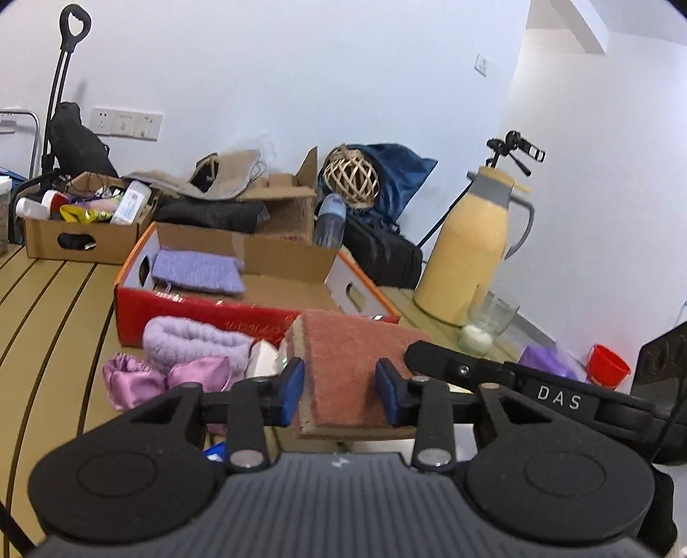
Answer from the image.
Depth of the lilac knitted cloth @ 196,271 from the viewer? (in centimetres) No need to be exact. Roughly 42 cm.
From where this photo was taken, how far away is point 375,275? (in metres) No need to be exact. Looks like 0.67 m.
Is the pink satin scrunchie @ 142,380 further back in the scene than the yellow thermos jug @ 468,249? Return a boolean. false
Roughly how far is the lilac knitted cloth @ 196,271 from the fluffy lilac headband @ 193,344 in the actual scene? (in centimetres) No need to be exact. About 20 cm.
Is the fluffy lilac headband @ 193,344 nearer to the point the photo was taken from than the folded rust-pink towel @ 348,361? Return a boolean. false
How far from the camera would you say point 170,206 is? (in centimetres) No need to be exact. I'd say 54 cm.
